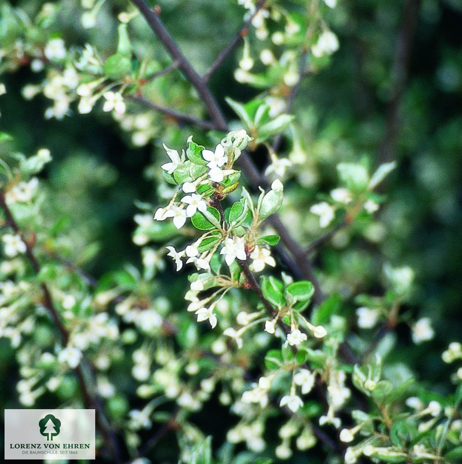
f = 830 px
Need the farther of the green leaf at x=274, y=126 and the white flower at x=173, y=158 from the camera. green leaf
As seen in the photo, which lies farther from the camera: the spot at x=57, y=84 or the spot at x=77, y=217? spot at x=77, y=217
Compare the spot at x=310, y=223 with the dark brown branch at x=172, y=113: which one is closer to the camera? dark brown branch at x=172, y=113
